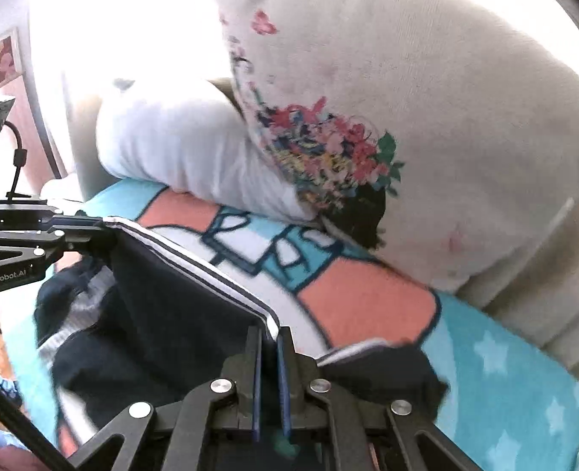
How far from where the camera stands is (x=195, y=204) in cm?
37.7

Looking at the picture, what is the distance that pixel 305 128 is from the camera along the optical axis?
201 mm

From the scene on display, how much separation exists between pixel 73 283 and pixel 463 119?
1.188 feet

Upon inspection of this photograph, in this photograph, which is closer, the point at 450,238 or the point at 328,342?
the point at 450,238

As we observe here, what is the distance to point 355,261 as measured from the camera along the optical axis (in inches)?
11.52

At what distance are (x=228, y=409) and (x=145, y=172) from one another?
40.2cm

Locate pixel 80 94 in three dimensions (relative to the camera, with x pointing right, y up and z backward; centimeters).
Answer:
(-47.1, 35.5, -40.3)

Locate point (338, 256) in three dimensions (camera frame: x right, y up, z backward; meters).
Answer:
(0.056, -0.023, -0.297)

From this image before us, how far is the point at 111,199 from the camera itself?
390mm

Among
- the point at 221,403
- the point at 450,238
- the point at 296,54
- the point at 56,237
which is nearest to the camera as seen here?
the point at 221,403

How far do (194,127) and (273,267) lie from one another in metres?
0.20

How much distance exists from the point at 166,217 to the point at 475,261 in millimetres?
392

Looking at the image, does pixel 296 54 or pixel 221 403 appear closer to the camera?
pixel 221 403

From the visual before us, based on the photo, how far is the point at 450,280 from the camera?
258mm

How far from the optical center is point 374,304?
250mm

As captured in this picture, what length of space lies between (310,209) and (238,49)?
0.622ft

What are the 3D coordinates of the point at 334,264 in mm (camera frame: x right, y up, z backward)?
(50, -32, -288)

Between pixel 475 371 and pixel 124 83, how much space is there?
586mm

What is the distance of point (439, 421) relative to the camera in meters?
0.16

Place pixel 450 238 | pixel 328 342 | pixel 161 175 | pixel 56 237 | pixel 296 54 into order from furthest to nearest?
pixel 161 175, pixel 328 342, pixel 450 238, pixel 296 54, pixel 56 237

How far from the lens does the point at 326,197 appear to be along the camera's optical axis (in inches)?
9.70

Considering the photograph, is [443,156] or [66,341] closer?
[443,156]

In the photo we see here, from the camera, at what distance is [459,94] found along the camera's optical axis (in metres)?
0.11
